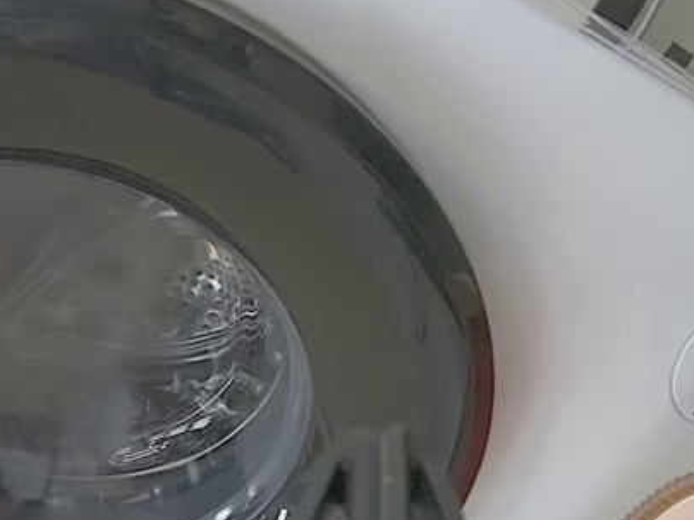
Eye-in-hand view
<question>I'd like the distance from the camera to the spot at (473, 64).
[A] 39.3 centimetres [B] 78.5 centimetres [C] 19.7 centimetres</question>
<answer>[A] 39.3 centimetres</answer>
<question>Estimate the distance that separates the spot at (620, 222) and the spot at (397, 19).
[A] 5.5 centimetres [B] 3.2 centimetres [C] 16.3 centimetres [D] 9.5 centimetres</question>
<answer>[C] 16.3 centimetres</answer>
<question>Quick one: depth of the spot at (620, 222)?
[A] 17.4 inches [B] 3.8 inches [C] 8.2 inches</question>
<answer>[A] 17.4 inches</answer>
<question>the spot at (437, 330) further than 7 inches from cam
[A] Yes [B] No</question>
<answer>[A] Yes</answer>
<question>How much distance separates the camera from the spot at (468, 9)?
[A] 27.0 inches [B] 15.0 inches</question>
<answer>[B] 15.0 inches</answer>
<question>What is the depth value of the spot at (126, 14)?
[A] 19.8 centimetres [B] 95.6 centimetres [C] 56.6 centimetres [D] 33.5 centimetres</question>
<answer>[D] 33.5 centimetres</answer>
